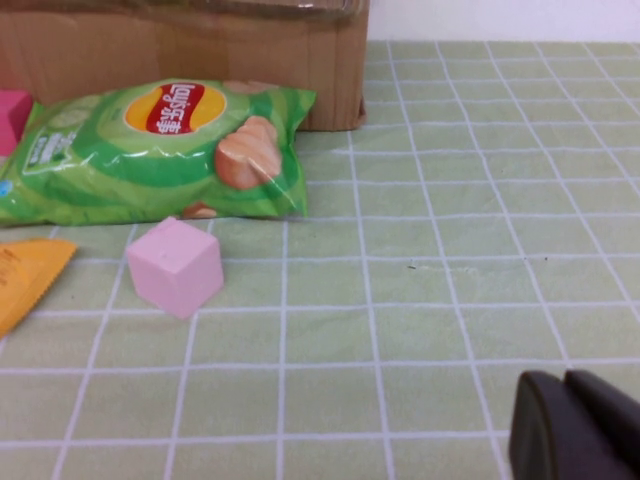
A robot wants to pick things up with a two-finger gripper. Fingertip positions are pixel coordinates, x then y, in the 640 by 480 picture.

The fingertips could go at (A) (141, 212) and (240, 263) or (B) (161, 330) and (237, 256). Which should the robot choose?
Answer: B

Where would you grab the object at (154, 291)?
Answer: [[134, 323], [224, 245]]

